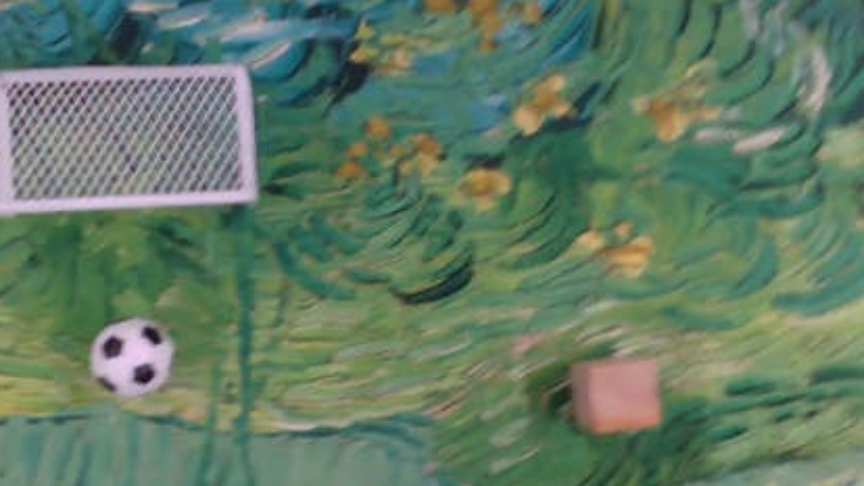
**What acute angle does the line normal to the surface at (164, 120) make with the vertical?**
16°.

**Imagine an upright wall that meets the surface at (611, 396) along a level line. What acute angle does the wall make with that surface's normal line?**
7°.

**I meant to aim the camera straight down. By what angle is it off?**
9°.

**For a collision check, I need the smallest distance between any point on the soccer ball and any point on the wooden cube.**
7.3 inches.

